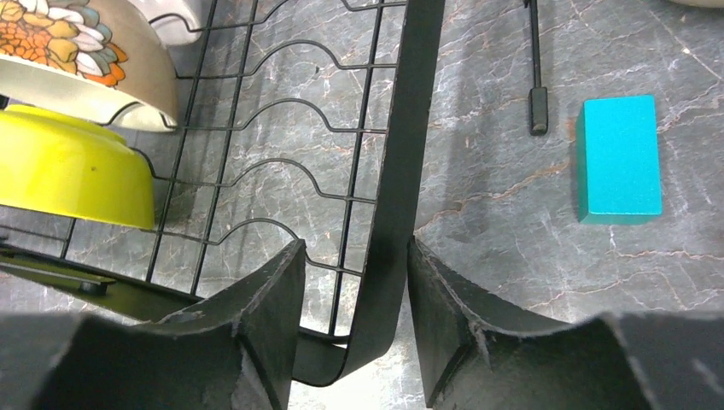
Prompt: Check: the teal block lies to the left of the end effector?
A. Yes
B. No
Response: B

Prompt: Check: the lime bowl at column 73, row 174 lies to the left of the end effector?
A. No
B. Yes
Response: B

Prompt: How far forward must the end effector still travel before its fingertips come level with the lime bowl?
A. 7.4 cm
B. 4.3 cm
Response: B

Prompt: The teal block: how far in front of the fingers, along the direction the hand points?
A. 3.0 cm
B. 0.8 cm
C. 1.6 cm
Response: A

